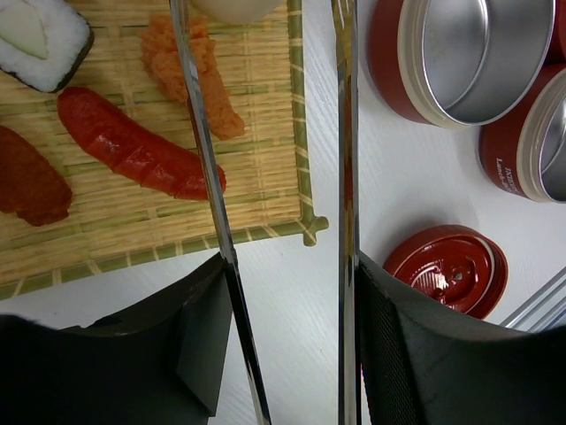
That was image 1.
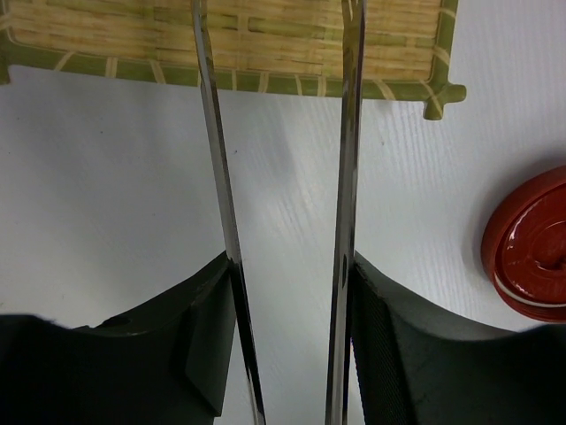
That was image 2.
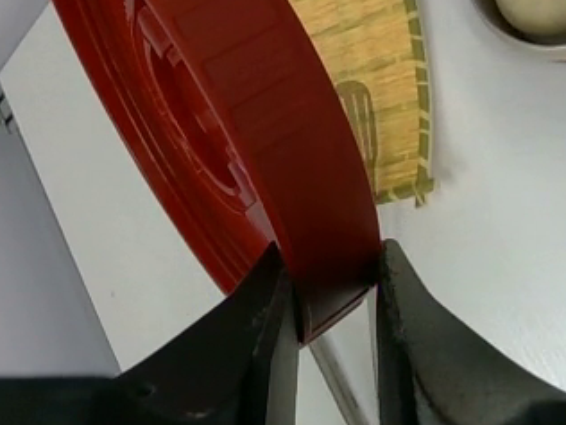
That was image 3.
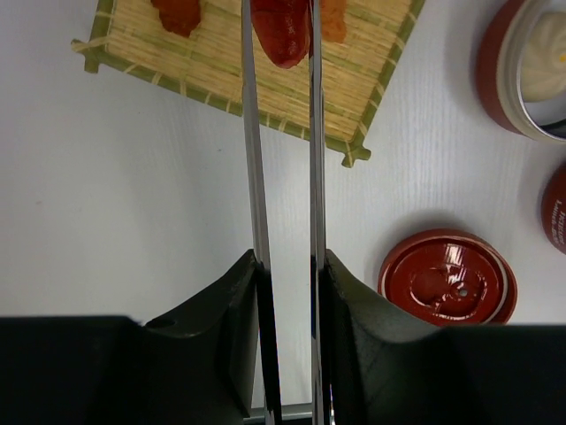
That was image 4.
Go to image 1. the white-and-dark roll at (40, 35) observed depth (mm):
151
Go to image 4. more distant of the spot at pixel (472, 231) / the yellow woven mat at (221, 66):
spot at pixel (472, 231)
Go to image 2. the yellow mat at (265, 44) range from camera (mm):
167
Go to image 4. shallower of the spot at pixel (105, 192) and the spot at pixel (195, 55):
spot at pixel (195, 55)
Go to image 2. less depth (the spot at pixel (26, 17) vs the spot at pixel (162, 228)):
spot at pixel (26, 17)
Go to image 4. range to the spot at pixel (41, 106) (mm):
270
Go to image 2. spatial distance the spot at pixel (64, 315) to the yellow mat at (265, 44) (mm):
198
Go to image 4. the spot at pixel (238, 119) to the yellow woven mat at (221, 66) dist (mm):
42
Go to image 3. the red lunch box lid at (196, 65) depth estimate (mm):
105
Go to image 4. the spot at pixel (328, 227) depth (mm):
317
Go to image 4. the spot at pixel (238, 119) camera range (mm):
279
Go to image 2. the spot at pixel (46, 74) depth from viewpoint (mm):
163
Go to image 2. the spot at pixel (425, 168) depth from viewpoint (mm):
218
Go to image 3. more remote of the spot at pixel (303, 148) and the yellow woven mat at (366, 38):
yellow woven mat at (366, 38)
